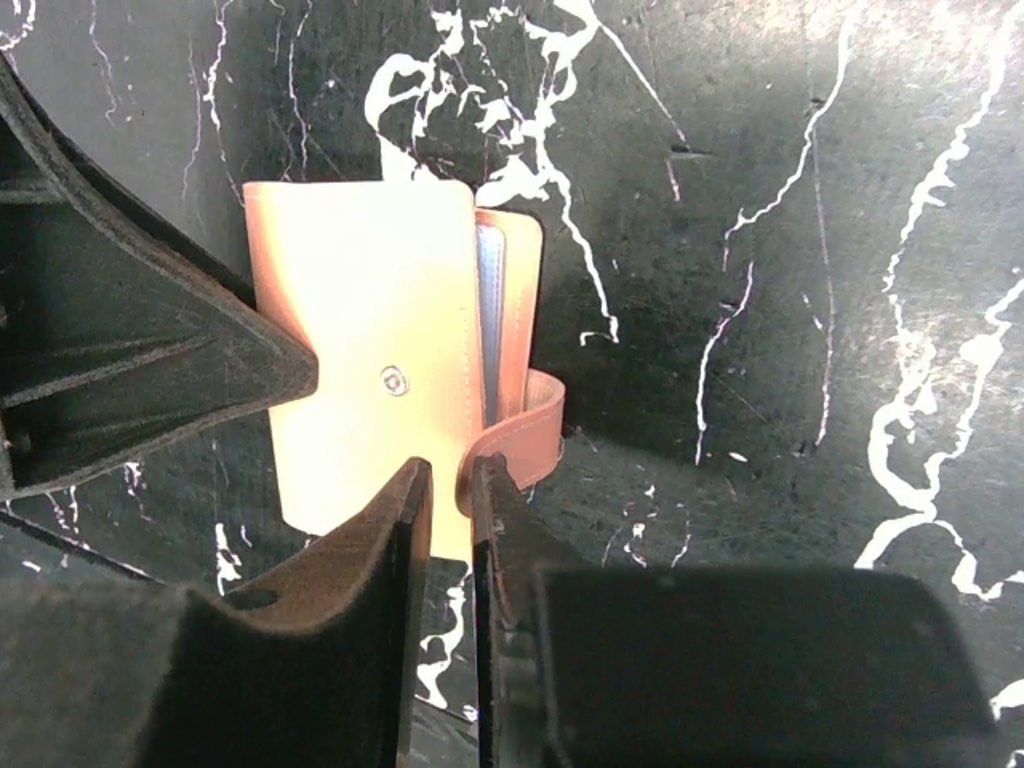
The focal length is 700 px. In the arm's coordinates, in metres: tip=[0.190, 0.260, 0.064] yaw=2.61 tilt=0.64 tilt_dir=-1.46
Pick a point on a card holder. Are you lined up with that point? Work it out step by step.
Card holder: pixel (396, 272)
Spot straight below the gripper: (516, 404)
Error right in the image ≈ -0.027 m
Error up in the image ≈ 0.035 m
Image right, in the arm's axes = (cos(yaw), sin(yaw)) = (cos(2.61), sin(2.61)) = (-0.862, 0.507)
Image up, in the arm's axes = (-sin(yaw), cos(yaw)) = (-0.507, -0.862)
Move = error right · image right + error up · image up = -0.027 · (-0.862, 0.507) + 0.035 · (-0.507, -0.862) = (0.006, -0.044) m
New position = tip + move = (0.190, 0.260) + (0.006, -0.044) = (0.196, 0.216) m
Distance to move = √(0.006² + (-0.044)²) = 0.044 m
Lined up (within 0.02 m)? 0.044 ≥ 0.02, so no
